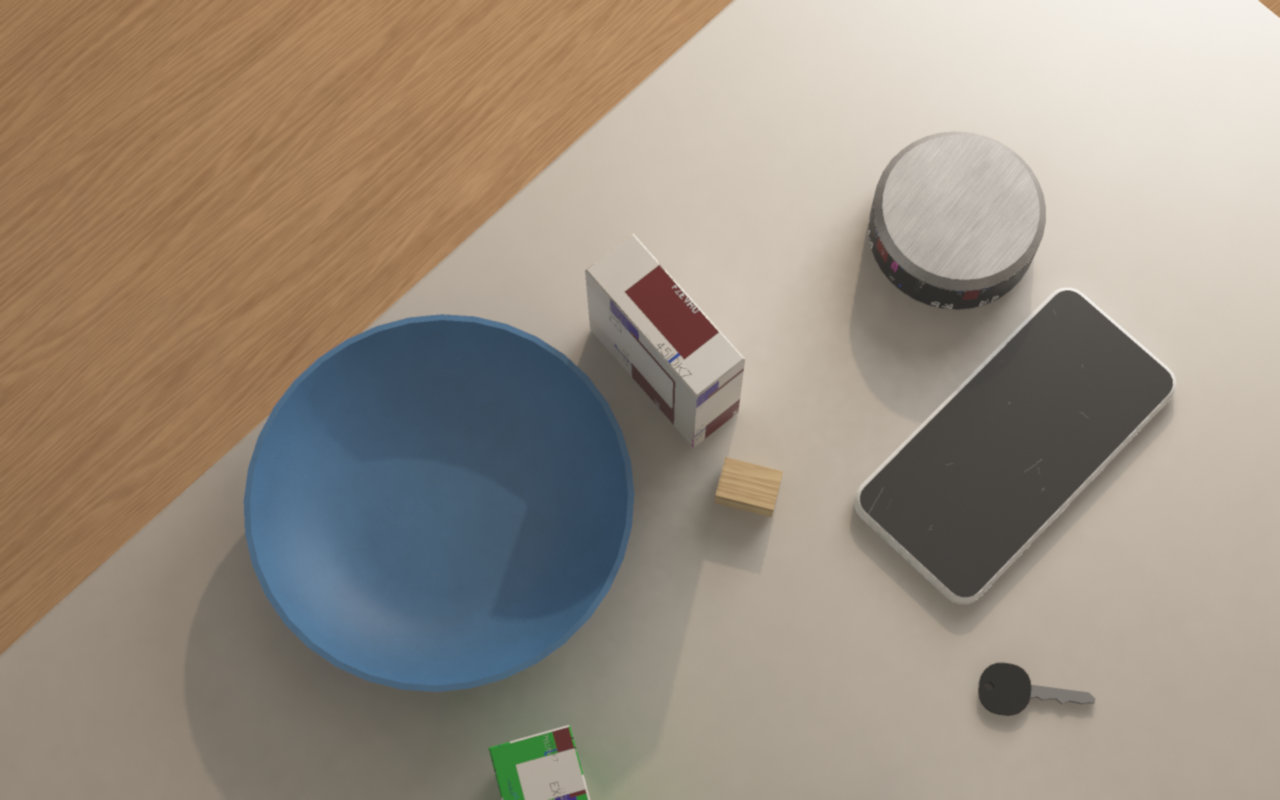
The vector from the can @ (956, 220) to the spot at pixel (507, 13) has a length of 913 mm.
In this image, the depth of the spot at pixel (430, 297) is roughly 1033 mm.
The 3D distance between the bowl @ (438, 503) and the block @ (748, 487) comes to 150 mm.
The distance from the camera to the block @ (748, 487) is 986 mm.
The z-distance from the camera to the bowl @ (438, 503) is 995 mm.
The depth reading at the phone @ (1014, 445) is 998 mm.
